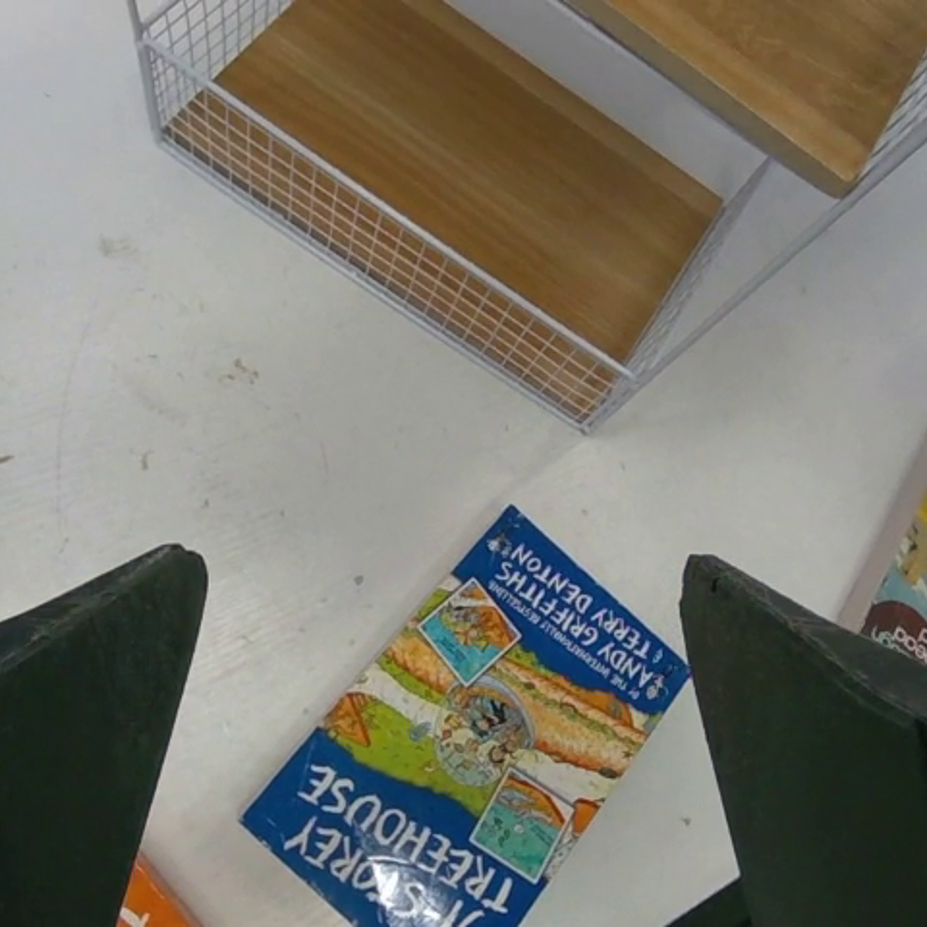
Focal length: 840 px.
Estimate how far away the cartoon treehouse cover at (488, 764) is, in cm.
40.0
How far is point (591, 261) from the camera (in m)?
0.507
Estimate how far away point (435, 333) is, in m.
0.478
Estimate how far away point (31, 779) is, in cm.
9.3
